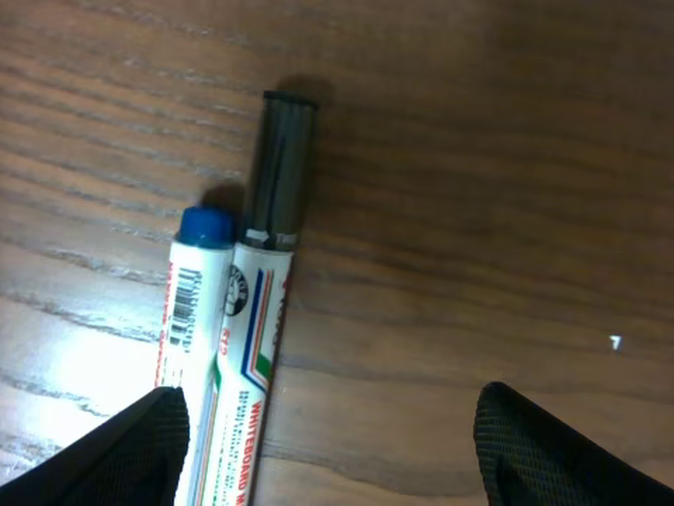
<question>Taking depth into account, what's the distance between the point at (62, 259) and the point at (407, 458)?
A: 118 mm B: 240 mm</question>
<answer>A</answer>
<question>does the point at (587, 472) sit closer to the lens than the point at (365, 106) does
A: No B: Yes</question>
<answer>B</answer>
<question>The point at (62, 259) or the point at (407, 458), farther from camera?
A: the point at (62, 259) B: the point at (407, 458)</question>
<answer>B</answer>
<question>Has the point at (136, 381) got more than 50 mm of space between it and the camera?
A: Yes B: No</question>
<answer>A</answer>
